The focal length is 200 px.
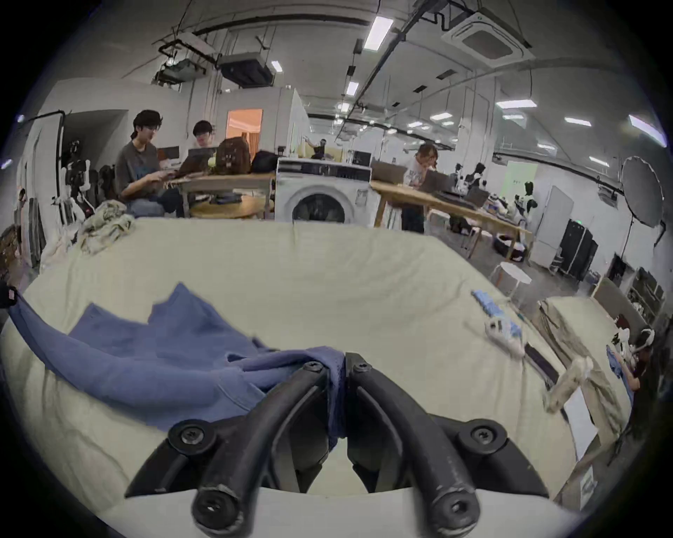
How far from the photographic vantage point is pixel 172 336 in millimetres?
228

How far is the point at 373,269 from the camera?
1.796 feet

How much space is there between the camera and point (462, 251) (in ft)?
8.421

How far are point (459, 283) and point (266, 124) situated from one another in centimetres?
616.8

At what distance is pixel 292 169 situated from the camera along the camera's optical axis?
1070 millimetres

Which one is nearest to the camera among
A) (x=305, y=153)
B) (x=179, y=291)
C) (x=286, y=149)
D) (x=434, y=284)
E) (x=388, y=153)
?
(x=179, y=291)

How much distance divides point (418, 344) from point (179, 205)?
1.845m

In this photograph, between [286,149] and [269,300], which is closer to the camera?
[269,300]

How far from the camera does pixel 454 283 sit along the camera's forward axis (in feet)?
1.805

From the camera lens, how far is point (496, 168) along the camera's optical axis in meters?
4.326

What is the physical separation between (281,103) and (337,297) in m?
6.209

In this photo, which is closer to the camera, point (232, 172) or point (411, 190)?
point (232, 172)

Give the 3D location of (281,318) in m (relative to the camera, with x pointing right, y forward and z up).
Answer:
(-0.099, 0.346, -0.089)

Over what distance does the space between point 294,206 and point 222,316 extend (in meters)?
1.001

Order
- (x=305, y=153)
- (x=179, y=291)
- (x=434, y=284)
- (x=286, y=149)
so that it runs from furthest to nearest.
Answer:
(x=305, y=153)
(x=286, y=149)
(x=434, y=284)
(x=179, y=291)

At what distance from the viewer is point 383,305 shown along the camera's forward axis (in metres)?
0.419

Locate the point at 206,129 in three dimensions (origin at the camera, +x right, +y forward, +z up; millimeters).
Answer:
(-1297, 1378, 1397)

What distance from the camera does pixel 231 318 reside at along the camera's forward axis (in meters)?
0.322

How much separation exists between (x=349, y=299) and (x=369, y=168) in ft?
3.268

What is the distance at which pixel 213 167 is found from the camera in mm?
1007

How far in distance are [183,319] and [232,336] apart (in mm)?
94

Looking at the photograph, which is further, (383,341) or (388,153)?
(388,153)

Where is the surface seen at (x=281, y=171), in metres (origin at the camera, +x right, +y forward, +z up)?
(-0.325, 1.071, 0.581)
